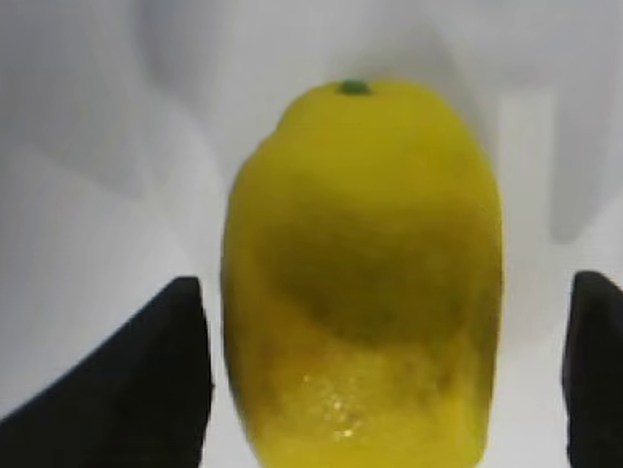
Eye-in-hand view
Q1. What's the image-vertical offset of the lemon @ (361, 297) from the gripper's line in the wrist camera? (Unit: cm)
A1. up 0.9 centimeters

Q2. Along the viewing direction, how far away is the lemon @ (361, 297)? (Unit: cm)
A2. approx. 11.3 centimeters

Q3. How far do the fingertips need to slide left or right to match up with the lemon @ (361, 297)? (Unit: cm)
A3. left 0.3 centimeters

